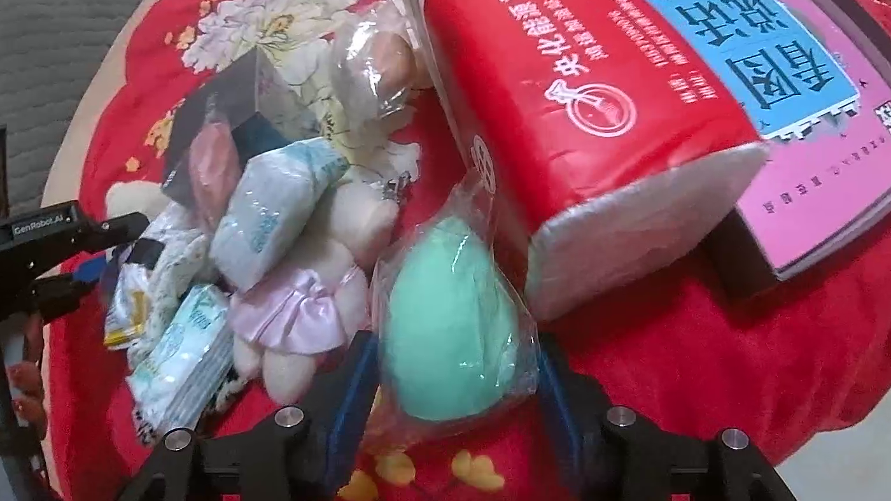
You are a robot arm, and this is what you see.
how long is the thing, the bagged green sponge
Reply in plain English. The length of the bagged green sponge is about 5.8 cm.
